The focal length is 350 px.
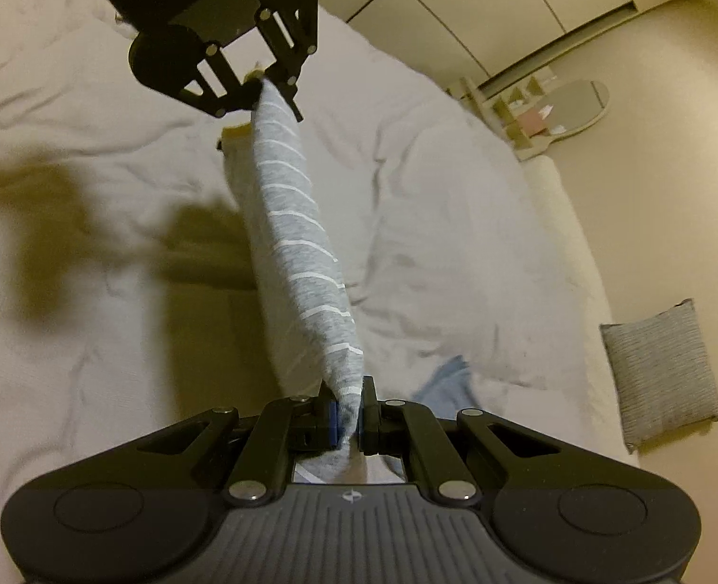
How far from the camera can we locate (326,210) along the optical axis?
496 mm

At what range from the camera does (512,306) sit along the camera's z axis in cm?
69.0

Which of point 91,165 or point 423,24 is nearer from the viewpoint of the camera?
point 91,165

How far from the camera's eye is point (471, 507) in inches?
2.01

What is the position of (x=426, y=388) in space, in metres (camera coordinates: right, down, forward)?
(0.096, 0.135, 0.477)

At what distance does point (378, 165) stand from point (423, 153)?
0.499ft

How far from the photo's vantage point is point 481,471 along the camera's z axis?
6.7 centimetres

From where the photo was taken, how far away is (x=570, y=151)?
54.94 inches

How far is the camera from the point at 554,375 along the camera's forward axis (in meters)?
0.739

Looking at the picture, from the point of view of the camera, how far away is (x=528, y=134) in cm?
158.7

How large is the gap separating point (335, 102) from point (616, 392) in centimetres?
108.2

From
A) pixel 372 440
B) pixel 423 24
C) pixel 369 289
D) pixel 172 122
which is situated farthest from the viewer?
pixel 423 24

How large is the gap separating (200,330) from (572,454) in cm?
31.5

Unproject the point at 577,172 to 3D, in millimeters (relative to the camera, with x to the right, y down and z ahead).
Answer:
(1016, -566, 1340)

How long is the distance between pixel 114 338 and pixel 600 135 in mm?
1904

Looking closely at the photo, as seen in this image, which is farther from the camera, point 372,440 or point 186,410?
point 186,410

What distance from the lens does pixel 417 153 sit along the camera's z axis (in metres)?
0.699

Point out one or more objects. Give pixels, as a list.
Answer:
- striped garment (300, 251)
